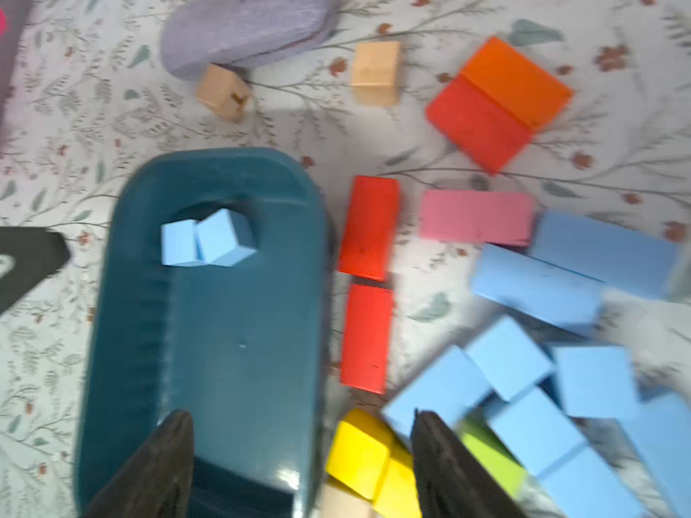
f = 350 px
For the next grasp on the loose blue building blocks, shift left or shift right? To grasp the loose blue building blocks, the jaws have to slide right.
If the end effector travels 0.1 m straight along where it's pointed, does it stop short of the loose blue building blocks? No.
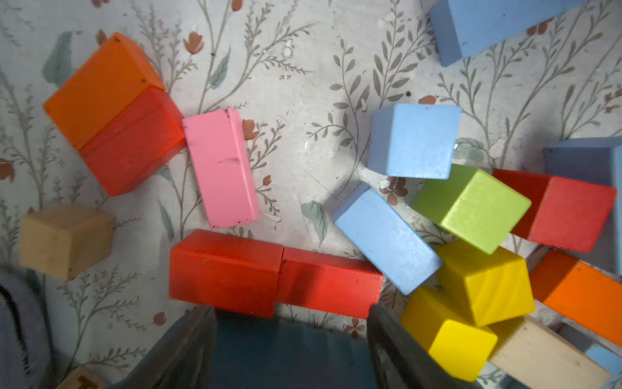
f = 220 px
For the next grasp on the cube, shift left or shift right? To grasp the cube, the jaws have to slide right.
If the end effector travels 0.012 m straight along where it's pointed, does it stop short of the bar? Yes.
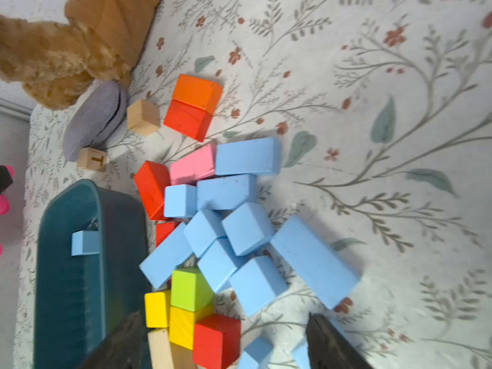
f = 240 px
For the next grasp on the slim blue bar, shift left or shift right? To grasp the slim blue bar, the jaws have to slide right.
If the end effector travels 0.6 m straight along where it's pointed, does it stop short of the tan cube at <92, 159>? No.
